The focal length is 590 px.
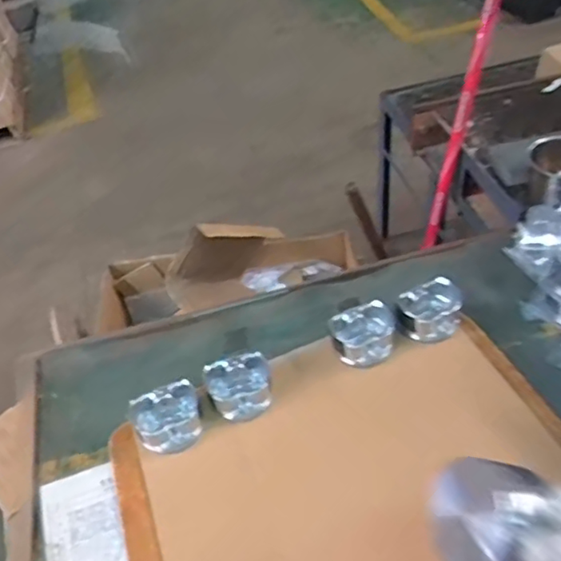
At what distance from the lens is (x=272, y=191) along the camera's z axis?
7.748ft

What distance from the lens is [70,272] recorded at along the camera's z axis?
204.9cm

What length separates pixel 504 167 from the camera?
1002 mm

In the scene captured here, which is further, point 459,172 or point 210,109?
point 210,109

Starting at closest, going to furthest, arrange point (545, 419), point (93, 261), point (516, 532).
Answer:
point (516, 532), point (545, 419), point (93, 261)

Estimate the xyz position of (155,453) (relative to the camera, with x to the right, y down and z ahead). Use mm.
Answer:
(-151, 208, 709)

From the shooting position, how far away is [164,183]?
223.7cm

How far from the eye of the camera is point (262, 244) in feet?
4.214

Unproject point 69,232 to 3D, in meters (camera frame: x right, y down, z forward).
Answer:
(-0.738, -0.167, 2.063)

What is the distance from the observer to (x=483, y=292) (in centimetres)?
84.7

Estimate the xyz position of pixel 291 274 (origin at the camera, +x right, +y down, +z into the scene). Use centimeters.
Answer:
(2.5, -1.4, 137.3)

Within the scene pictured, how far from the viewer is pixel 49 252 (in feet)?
6.651

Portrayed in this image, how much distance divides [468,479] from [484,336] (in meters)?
0.385

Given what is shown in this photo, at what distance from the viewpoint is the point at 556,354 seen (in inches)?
28.70

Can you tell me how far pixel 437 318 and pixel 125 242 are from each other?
1599 mm

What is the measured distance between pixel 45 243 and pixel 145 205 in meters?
0.388

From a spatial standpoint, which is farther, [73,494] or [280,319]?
[280,319]

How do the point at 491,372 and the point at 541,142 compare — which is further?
the point at 541,142

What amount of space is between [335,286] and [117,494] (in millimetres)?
406

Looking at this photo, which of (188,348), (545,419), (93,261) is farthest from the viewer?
(93,261)

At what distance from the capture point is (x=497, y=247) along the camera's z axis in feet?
2.925

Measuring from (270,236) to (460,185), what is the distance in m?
0.396

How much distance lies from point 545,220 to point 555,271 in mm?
132
